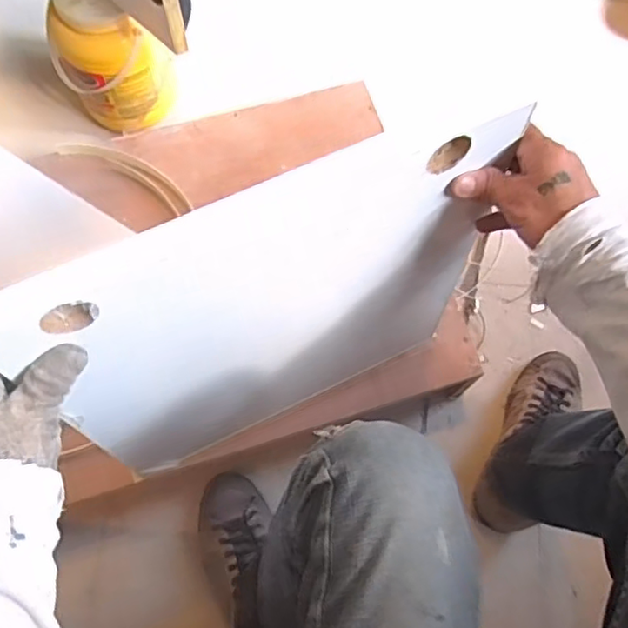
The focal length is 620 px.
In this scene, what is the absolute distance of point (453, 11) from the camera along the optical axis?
61.65 inches

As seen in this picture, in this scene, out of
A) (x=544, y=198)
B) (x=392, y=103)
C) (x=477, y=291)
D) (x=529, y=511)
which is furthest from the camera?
(x=392, y=103)

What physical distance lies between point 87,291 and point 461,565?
0.287 meters

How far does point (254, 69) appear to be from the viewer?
1732 millimetres

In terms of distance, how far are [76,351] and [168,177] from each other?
0.533 meters

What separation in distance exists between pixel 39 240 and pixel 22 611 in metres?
0.581

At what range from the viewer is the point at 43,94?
1088mm

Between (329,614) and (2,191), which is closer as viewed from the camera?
(329,614)

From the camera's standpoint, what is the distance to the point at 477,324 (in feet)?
3.132

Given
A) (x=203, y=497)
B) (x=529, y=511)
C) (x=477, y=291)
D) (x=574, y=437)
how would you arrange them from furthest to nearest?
(x=477, y=291)
(x=203, y=497)
(x=529, y=511)
(x=574, y=437)

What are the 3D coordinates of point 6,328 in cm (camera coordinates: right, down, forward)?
(-18.1, 0.9, 36.5)

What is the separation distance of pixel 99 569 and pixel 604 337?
2.342 feet

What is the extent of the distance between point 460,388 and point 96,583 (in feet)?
1.869

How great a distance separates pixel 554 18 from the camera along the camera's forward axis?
4.586ft

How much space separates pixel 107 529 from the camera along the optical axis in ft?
2.735

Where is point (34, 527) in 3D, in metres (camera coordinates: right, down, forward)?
(-0.166, 0.127, 0.359)

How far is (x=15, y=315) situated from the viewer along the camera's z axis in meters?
0.365

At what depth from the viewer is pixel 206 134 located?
911 mm

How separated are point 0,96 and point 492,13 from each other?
1090 mm

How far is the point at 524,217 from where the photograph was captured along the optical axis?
434 mm

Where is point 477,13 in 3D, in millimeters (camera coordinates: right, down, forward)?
(391, -713, 1526)

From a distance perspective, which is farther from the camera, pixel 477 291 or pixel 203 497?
pixel 477 291

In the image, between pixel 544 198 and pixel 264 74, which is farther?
pixel 264 74
